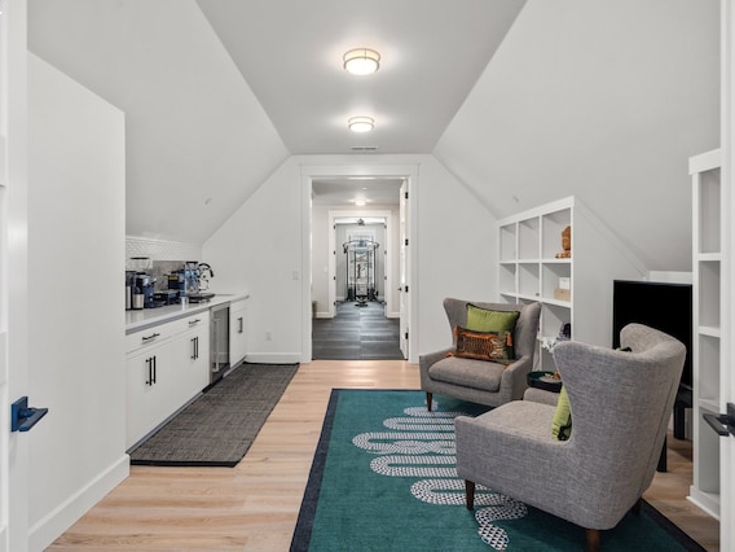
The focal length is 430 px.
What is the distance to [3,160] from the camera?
2.87 ft

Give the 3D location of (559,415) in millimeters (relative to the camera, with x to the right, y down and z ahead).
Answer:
(863, 626, 1951)

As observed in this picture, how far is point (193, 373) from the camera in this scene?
146 inches

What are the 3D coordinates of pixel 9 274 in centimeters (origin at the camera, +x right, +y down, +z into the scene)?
(-77, 0, 90)

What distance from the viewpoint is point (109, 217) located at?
2.31 m

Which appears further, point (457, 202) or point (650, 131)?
point (457, 202)

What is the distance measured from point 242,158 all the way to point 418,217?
2183 millimetres

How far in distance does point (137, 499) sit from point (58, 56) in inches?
90.2

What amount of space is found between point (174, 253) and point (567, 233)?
3936mm

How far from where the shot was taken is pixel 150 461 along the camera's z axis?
2.64m

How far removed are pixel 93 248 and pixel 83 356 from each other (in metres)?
0.55

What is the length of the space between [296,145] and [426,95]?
1894 millimetres

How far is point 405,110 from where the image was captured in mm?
3851

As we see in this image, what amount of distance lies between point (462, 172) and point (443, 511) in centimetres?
373

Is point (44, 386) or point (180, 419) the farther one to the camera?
point (180, 419)

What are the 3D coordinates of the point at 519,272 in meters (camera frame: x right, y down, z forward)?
(1.62, -0.03, 4.62)

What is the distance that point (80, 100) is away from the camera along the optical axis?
81.2 inches

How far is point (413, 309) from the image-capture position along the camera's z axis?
207 inches

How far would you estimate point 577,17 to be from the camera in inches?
81.3

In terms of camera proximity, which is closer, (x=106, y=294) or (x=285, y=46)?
(x=106, y=294)

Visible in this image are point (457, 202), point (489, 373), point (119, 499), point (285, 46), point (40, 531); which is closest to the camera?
point (40, 531)

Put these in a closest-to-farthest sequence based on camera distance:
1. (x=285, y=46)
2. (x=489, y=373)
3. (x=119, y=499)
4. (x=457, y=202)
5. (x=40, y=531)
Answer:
(x=40, y=531), (x=119, y=499), (x=285, y=46), (x=489, y=373), (x=457, y=202)

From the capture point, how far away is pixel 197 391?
382 centimetres
